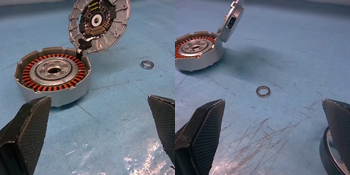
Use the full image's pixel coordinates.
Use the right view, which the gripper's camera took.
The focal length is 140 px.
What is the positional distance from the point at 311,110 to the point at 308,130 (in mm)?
30

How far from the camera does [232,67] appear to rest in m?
0.26

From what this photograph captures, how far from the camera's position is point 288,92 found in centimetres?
20.9

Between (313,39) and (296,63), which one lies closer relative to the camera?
(296,63)

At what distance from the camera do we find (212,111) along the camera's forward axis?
8.1cm

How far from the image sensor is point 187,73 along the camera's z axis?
0.847 ft

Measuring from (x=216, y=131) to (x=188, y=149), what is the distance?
30mm

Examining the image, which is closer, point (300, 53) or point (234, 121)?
point (234, 121)

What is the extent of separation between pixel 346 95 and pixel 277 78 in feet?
0.33

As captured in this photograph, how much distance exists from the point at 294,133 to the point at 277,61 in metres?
0.14

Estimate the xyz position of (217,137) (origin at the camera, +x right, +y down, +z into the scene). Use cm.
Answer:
(-2.8, 3.1, 8.8)

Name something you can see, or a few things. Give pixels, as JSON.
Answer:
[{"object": "small loose ring", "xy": [262, 91]}]

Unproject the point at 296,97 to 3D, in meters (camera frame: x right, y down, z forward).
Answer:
(0.048, 0.014, 0.201)

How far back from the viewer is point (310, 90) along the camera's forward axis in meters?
0.21

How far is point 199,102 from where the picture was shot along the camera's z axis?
211 mm

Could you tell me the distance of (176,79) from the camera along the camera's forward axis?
249mm

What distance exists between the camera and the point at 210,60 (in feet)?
0.82

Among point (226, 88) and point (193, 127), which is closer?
point (193, 127)
